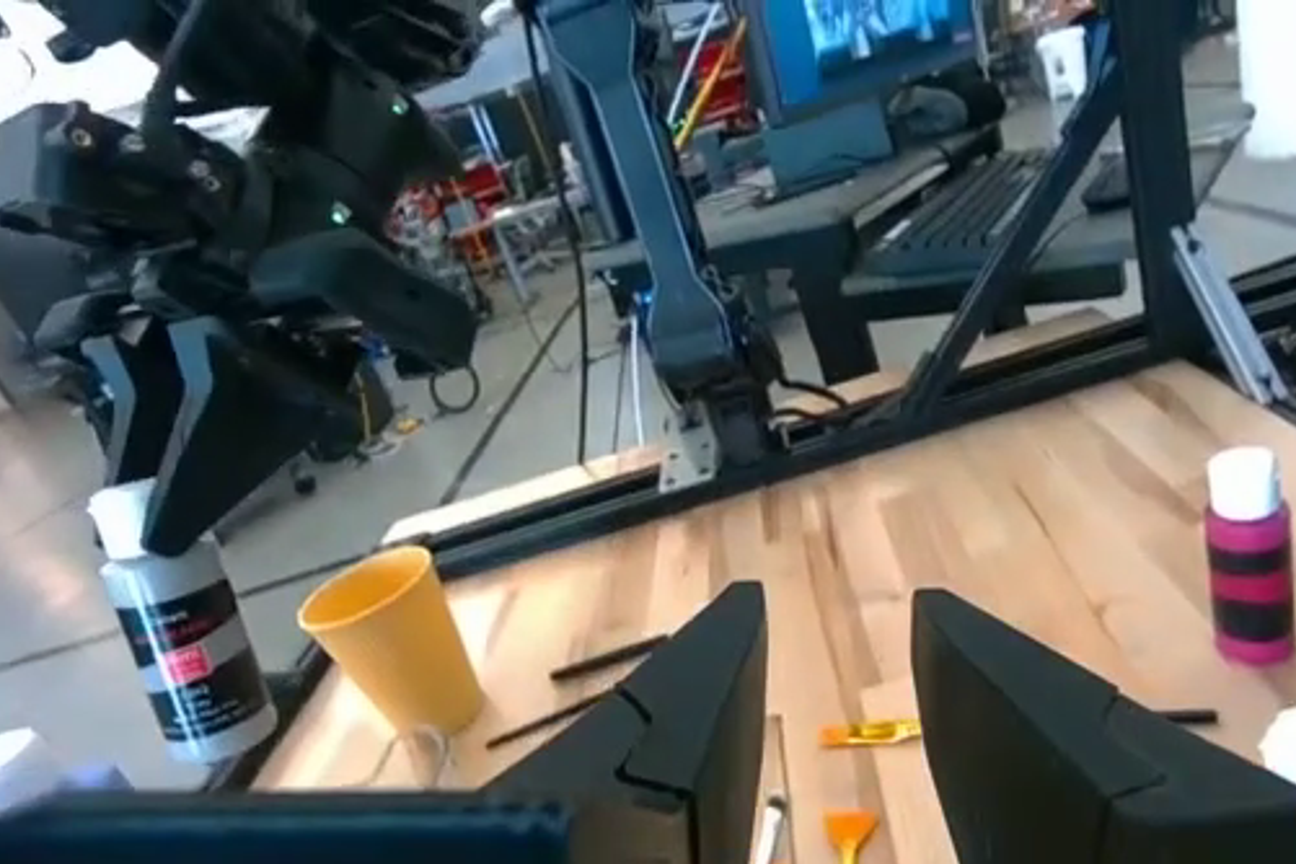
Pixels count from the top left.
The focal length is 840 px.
Say how far the white-capped paint bottle at (174, 632) is from the small orange cup at (391, 632).
(a) 14.0 cm
(b) 22.6 cm
(b) 22.6 cm
What's the end-to-end length of the small orange cup at (391, 632)?
(a) 6.6 cm
(b) 19.2 cm
(c) 11.3 cm
(d) 32.5 cm
(c) 11.3 cm
Please tell me the depth of the white-capped paint bottle at (174, 632) as seen from the camera.
(a) 27.9 cm
(b) 15.0 cm
(a) 27.9 cm
camera to the small orange cup at (391, 632) distance pls
(a) 74.3 cm
(b) 49.9 cm
(b) 49.9 cm
